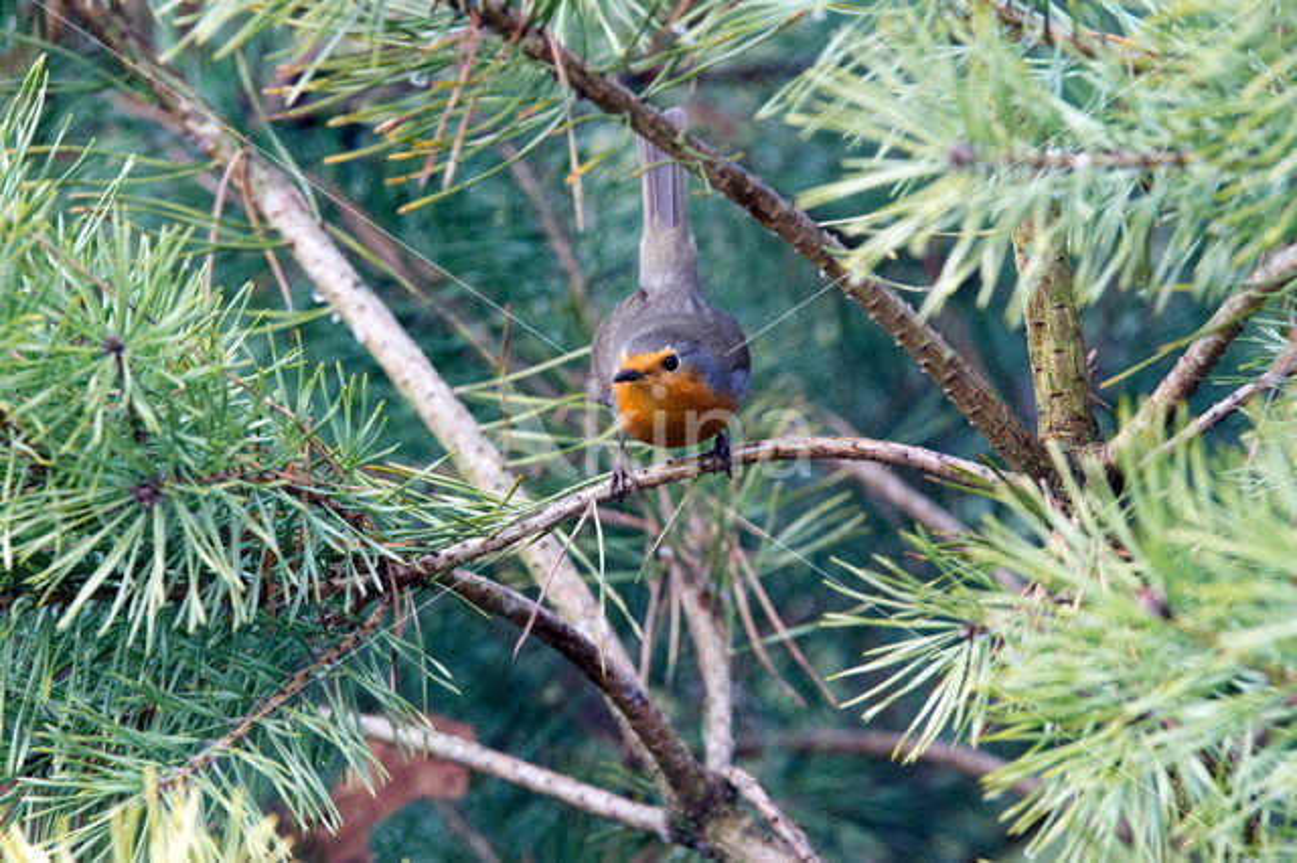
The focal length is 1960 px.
Seen from the camera, of the spot at (685, 582) and the bird the further one is the bird.
Straight-line distance, the spot at (454, 15) to the bird at (667, 335): two hundred seventy-seven millimetres.
The camera is separated from the spot at (1170, 570) by three hundred seventy-seven millimetres.
Measured from the camera, the spot at (454, 15) is four hundred forty-five millimetres away.
Seen from the camera, the spot at (406, 276) lies at a depth of six hundred seventy millimetres.
